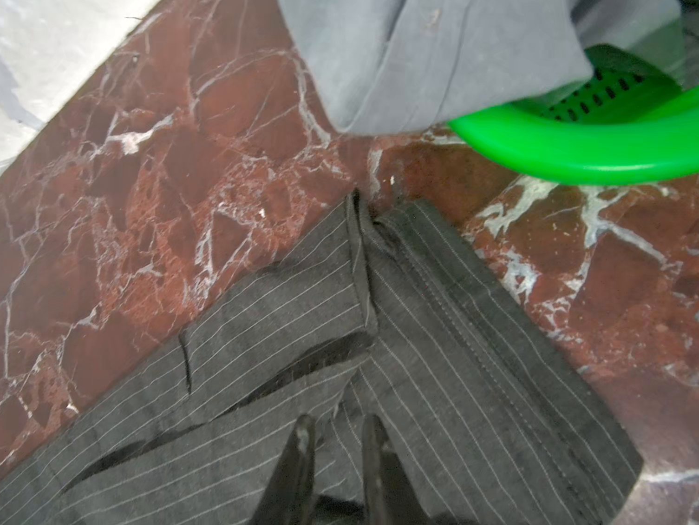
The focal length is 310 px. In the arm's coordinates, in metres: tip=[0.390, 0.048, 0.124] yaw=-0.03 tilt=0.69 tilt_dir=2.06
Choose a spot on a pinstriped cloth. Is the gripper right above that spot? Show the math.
Pinstriped cloth: pixel (381, 323)
Going straight down, the gripper lands at: (396, 356)
Gap right in the picture ≈ -0.010 m
Gap up in the picture ≈ 0.019 m
Picture right, in the arm's axes = (cos(yaw), sin(yaw)) = (cos(-0.03), sin(-0.03)) = (1.000, -0.030)
Picture up, in the arm's axes = (-sin(yaw), cos(yaw)) = (0.030, 1.000)
Move = gap right × picture right + gap up × picture up = -0.010 × (1.000, -0.030) + 0.019 × (0.030, 1.000) = (-0.009, 0.019) m
Target = tip + move = (0.390, 0.048) + (-0.009, 0.019) = (0.381, 0.067) m
Length of the move = √((-0.009)² + 0.019²) = 0.021 m
Lined up (within 0.02 m)? 0.021 ≥ 0.02, so no
